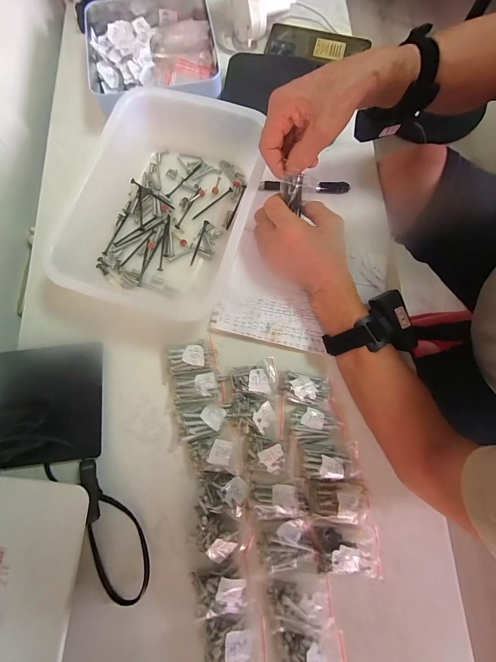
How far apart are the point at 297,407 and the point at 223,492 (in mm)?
121

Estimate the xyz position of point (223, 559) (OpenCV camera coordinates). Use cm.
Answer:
(-2.5, 22.8, 30.9)

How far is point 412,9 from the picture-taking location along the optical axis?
38.75 inches

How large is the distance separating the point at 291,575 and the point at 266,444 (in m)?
0.127

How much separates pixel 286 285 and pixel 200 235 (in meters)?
0.135

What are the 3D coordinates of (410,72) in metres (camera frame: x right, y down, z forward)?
(0.163, -0.259, 0.272)

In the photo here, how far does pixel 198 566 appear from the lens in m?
0.315

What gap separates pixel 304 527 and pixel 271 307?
24.4cm

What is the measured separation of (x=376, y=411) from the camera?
0.296 metres

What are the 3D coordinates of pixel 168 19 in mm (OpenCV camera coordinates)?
(-132, -514, 438)

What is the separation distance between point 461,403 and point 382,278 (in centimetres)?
22.9

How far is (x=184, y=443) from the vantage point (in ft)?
1.079

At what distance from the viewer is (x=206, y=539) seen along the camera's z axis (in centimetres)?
30.6

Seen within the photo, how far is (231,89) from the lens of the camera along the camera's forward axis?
1.477 ft

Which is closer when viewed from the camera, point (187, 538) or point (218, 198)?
point (187, 538)

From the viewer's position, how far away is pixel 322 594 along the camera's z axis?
30.4 cm

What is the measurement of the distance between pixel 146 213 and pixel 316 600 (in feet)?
1.587

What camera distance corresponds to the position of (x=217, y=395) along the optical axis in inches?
13.65

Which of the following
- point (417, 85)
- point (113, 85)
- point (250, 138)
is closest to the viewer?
point (417, 85)

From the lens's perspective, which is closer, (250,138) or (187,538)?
(187,538)

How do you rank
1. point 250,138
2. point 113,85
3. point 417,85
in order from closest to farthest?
point 417,85
point 250,138
point 113,85

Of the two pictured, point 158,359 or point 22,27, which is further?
point 22,27

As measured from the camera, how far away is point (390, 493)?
344 mm
